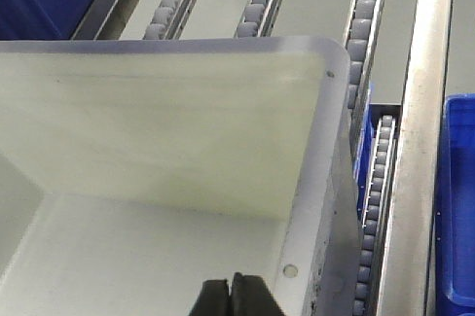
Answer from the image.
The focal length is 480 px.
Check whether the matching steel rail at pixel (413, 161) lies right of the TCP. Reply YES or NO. YES
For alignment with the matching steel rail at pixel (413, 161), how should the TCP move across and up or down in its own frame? 17.1 centimeters right, 7.1 centimeters down
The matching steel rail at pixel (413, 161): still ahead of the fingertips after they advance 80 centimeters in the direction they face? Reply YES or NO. NO
